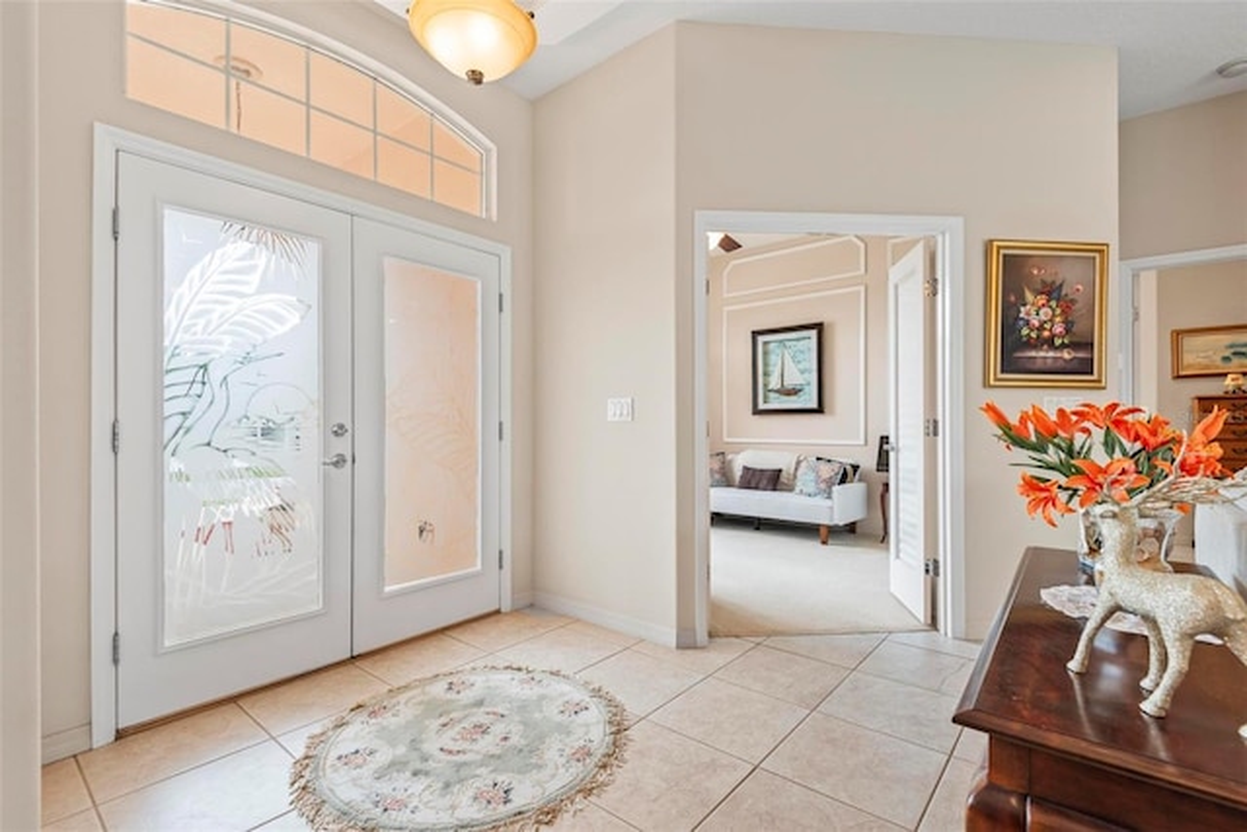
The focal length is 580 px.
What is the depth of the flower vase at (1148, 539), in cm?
121.7
